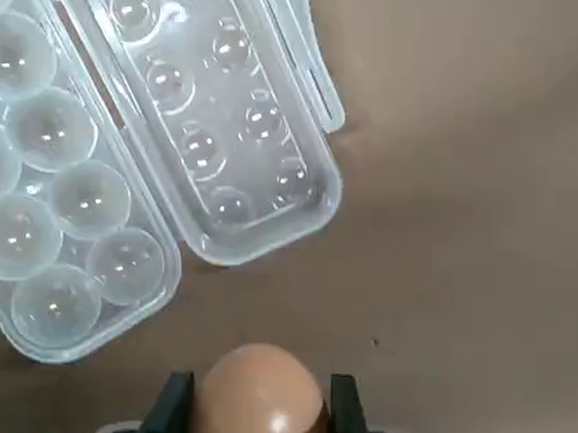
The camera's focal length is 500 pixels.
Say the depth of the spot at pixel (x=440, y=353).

Approx. 37.5 centimeters.

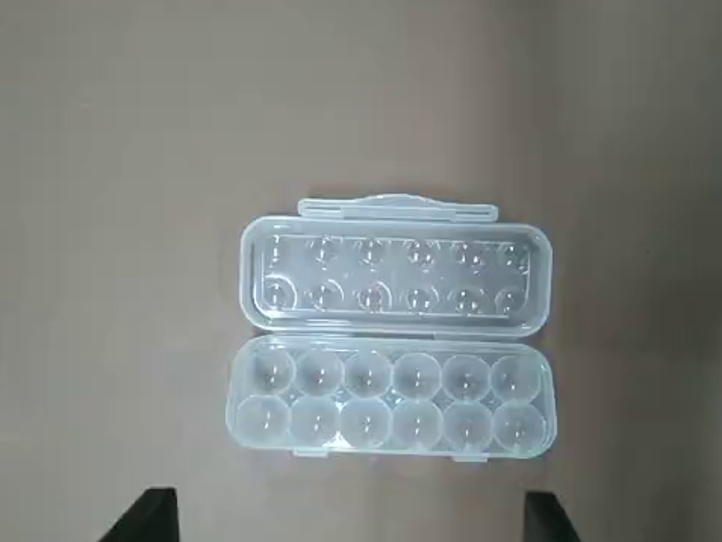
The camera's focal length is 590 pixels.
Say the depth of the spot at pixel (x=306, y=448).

Approx. 54.3 centimeters.

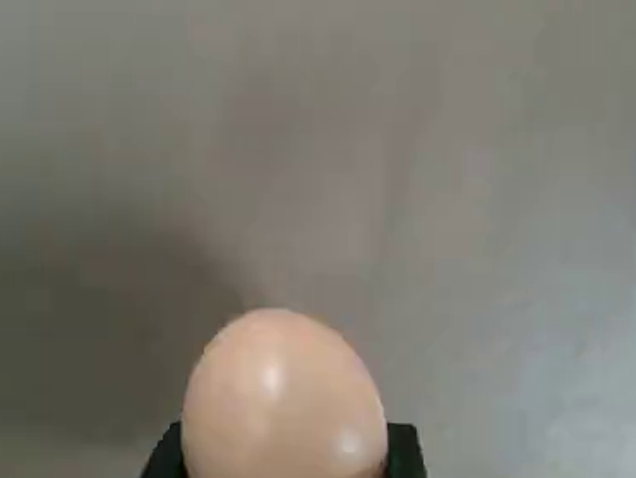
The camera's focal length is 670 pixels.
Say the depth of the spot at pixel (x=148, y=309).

Approx. 15.7 centimeters.

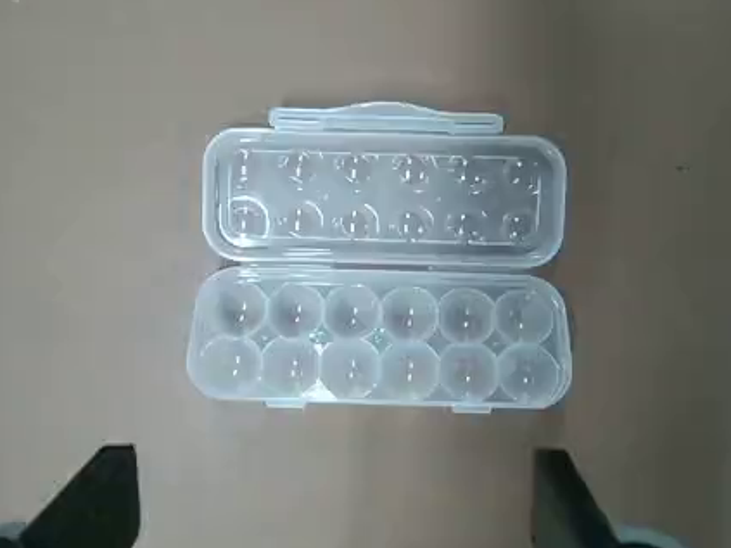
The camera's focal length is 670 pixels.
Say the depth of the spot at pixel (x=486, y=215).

Approx. 57.1 centimeters.

